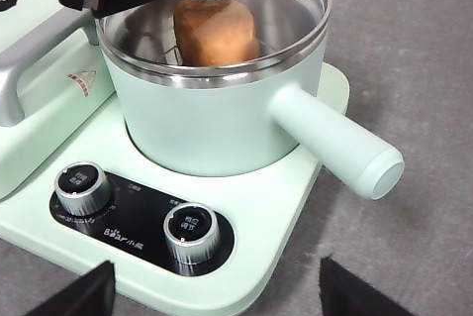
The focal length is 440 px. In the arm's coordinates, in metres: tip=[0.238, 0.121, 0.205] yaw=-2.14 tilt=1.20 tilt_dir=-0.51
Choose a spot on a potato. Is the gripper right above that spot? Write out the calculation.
Potato: at (214, 30)
Where the gripper would land: below the image
Gap right in the image ≈ -0.007 m
Gap up in the image ≈ 0.211 m
Image right, in the arm's axes = (cos(yaw), sin(yaw)) = (cos(-2.14), sin(-2.14)) = (-0.539, -0.842)
Image up, in the arm's axes = (-sin(yaw), cos(yaw)) = (0.842, -0.539)
Move = gap right × image right + gap up × image up = -0.007 × (-0.539, -0.842) + 0.211 × (0.842, -0.539) = (0.181, -0.108) m
New position = tip + move = (0.238, 0.121) + (0.181, -0.108) = (0.419, 0.013) m
Length of the move = √(0.181² + (-0.108)²) = 0.211 m
Lined up (within 0.02 m)? 0.211 ≥ 0.02, so no
